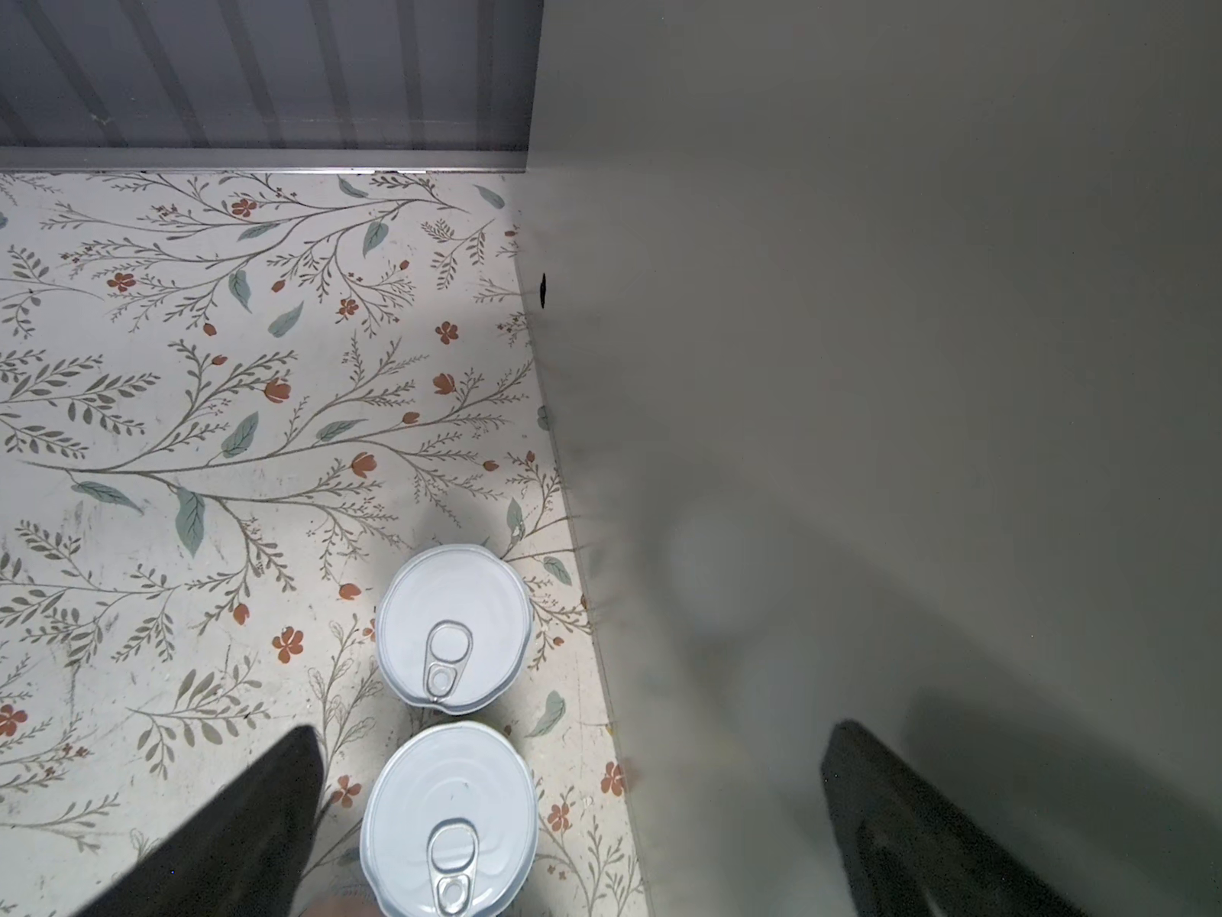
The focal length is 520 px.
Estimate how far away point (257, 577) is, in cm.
29.7
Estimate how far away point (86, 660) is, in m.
0.269
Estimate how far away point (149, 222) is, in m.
0.361
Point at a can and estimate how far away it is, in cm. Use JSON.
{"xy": [447, 835], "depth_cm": 22.2}
